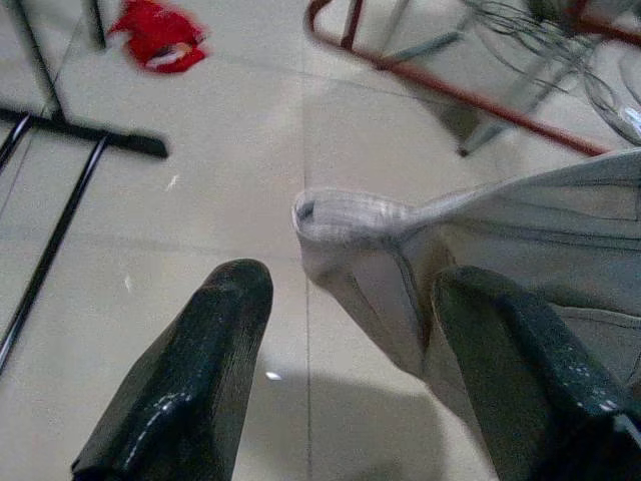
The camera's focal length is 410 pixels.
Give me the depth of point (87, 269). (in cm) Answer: Roughly 72.9 centimetres.
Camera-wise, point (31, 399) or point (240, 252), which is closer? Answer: Point (31, 399) is in front.
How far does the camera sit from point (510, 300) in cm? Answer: Around 7.4 centimetres.
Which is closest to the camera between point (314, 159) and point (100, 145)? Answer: Point (100, 145) is in front.
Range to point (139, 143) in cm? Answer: 82.9 centimetres from the camera.
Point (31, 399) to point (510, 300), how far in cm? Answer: About 76.5 centimetres, straight-line.
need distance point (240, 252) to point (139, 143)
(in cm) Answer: Around 30.6 centimetres, point to point.
